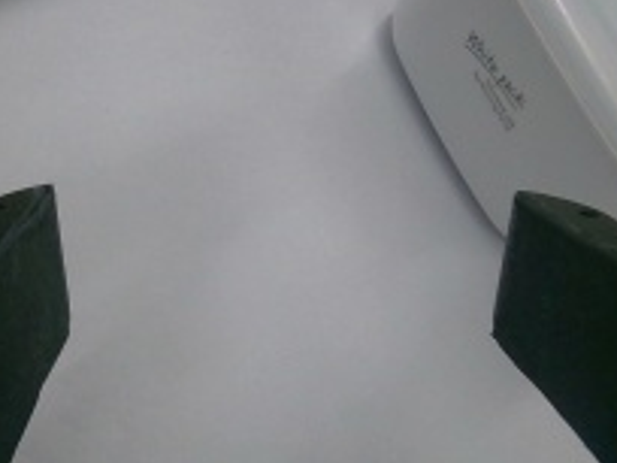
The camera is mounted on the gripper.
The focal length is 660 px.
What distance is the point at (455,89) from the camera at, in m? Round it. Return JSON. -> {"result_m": 0.20}
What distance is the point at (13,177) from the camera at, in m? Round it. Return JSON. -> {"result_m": 0.16}
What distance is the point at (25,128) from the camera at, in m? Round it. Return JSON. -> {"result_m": 0.17}
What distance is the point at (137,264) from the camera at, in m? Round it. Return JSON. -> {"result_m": 0.16}
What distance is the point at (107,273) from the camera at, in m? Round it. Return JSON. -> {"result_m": 0.16}
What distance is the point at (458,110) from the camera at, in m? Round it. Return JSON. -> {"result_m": 0.20}
